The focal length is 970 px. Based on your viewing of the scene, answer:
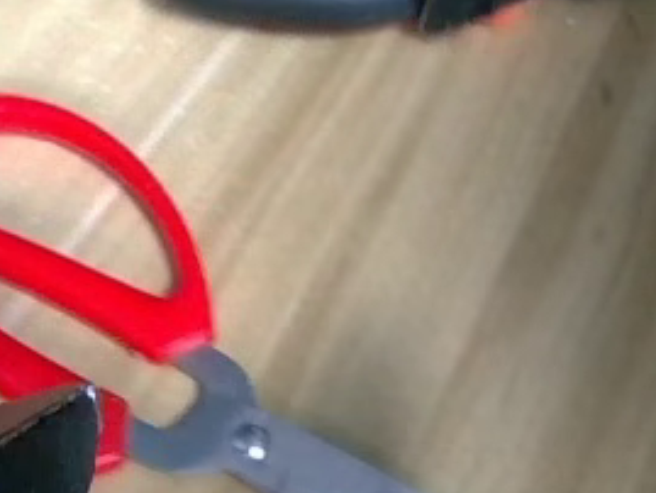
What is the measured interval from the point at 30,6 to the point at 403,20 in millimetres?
88

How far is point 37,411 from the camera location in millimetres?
91

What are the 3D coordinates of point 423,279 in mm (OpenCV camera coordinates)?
(19, 7, 197)

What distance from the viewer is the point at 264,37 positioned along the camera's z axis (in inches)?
9.13

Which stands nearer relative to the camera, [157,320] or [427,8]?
[157,320]

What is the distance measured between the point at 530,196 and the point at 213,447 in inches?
3.64

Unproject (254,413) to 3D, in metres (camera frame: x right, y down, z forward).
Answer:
(-0.013, 0.030, 0.171)

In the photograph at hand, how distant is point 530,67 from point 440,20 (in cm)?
2.5

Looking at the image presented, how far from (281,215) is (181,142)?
2.8cm

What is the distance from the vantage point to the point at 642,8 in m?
0.257

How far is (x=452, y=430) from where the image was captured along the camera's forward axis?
17.8cm

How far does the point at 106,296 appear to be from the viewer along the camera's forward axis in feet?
0.594

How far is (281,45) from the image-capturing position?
0.758 feet

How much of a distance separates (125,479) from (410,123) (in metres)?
0.104

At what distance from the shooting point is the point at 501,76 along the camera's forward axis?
0.769 feet

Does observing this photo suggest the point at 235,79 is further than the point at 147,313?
Yes

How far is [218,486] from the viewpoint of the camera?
16.6 cm

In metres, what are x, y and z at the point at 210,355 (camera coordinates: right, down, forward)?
(-0.022, 0.021, 0.179)

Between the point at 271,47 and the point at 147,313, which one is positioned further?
the point at 271,47

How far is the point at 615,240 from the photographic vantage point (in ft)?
0.690

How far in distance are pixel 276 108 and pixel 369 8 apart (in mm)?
35
